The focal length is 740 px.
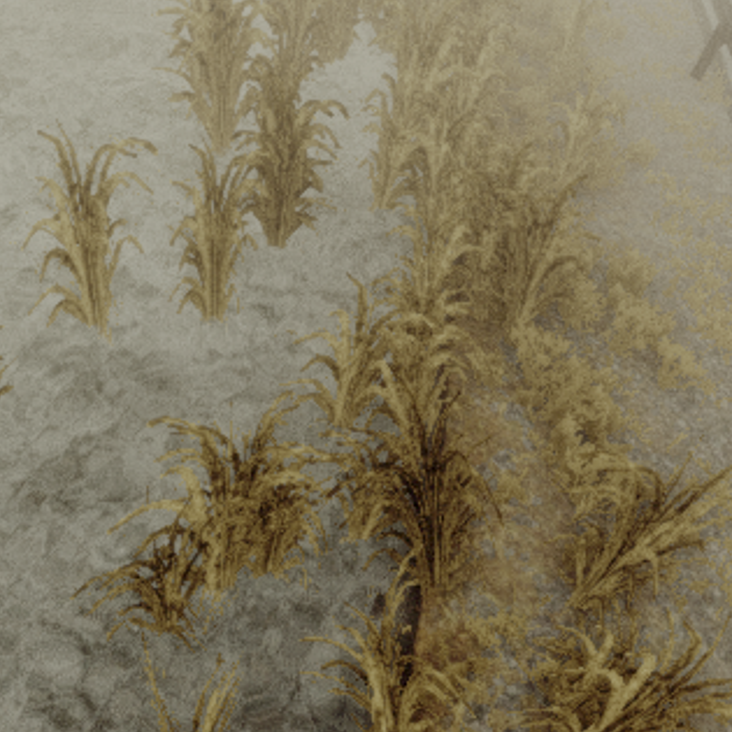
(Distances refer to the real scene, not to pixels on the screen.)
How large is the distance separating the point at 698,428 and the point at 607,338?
1.16m

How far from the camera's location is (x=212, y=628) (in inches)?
195

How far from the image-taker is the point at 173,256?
7041 millimetres

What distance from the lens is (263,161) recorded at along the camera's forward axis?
6475 millimetres

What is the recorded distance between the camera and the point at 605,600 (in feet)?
16.5

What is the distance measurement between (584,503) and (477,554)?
0.87 meters

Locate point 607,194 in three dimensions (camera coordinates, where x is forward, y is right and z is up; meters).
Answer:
(8.65, 2.92, 2.06)

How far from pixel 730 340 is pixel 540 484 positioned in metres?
3.02

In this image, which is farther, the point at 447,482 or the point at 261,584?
the point at 261,584

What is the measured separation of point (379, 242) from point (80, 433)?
11.4 ft

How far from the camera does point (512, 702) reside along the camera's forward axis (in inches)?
185

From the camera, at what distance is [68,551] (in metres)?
5.14

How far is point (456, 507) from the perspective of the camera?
4.31 metres

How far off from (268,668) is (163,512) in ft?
4.37

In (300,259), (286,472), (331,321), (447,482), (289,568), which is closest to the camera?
(286,472)

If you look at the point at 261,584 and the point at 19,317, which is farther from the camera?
the point at 19,317

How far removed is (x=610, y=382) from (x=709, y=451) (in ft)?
3.55

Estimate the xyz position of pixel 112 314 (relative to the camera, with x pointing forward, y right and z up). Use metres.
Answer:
(6.48, -2.08, 0.43)

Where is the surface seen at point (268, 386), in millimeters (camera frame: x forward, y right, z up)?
(6269, -775, -175)

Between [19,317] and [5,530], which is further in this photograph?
[19,317]

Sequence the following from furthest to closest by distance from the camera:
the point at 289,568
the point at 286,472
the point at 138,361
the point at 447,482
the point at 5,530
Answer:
the point at 138,361
the point at 5,530
the point at 289,568
the point at 447,482
the point at 286,472

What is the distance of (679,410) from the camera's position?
6.59 m

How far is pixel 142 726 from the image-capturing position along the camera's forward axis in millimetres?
4543
